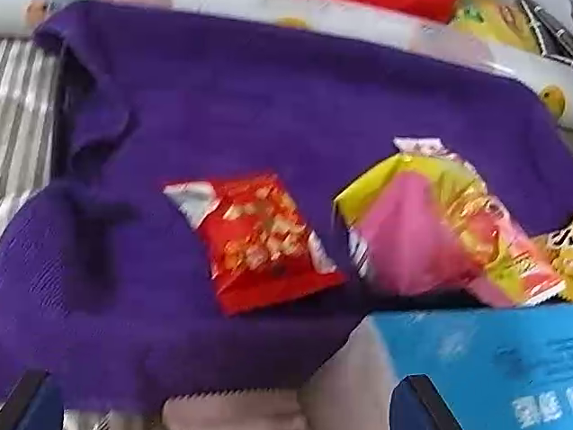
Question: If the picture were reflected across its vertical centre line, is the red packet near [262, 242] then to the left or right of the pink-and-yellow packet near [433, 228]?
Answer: right

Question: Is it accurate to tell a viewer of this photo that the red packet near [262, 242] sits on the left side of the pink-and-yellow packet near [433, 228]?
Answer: yes

